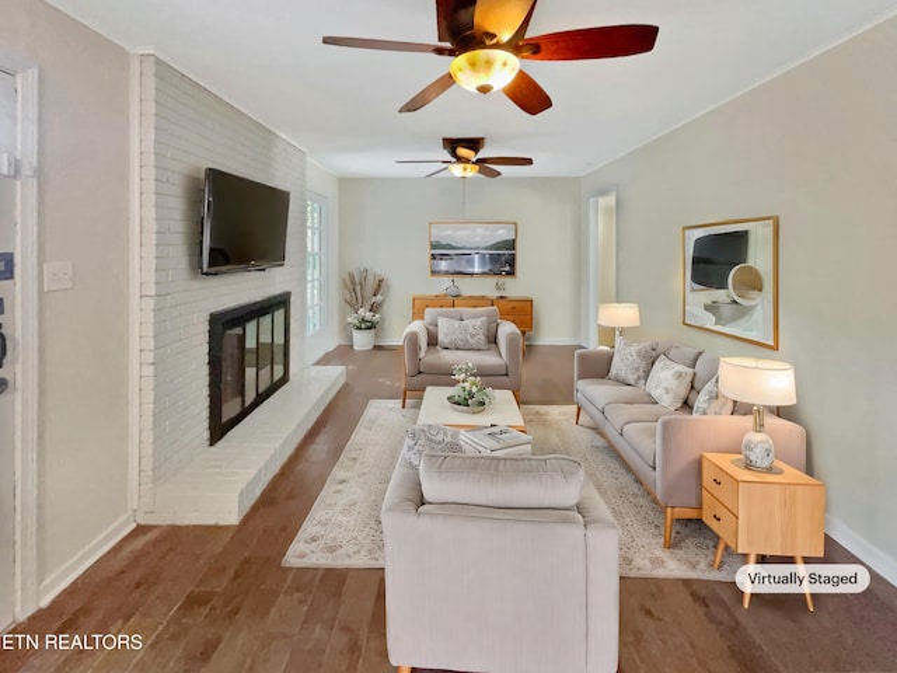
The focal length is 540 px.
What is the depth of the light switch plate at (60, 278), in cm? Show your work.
Edge pixels: (58, 261), (58, 291)
Real size ~ 12.9 cm
Apparent size = 291 - 261 = 30 px
Distance from the camera = focal length * real size / apparent size = 540 * 12.9 / 30 = 232.2 cm
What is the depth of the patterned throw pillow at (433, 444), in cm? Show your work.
Edge pixels: (403, 450), (464, 450)
Real size ~ 26.1 cm
Apparent size = 464 - 403 = 61 px
Distance from the camera = focal length * real size / apparent size = 540 * 26.1 / 61 = 231.0 cm
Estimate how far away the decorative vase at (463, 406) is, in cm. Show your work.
Edge pixels: (446, 398), (485, 409)
Real size ~ 30.0 cm
Apparent size = sqrt((485 - 446)**2 + (409 - 398)**2) = 41 px
Distance from the camera = focal length * real size / apparent size = 540 * 30.0 / 41 = 395.1 cm
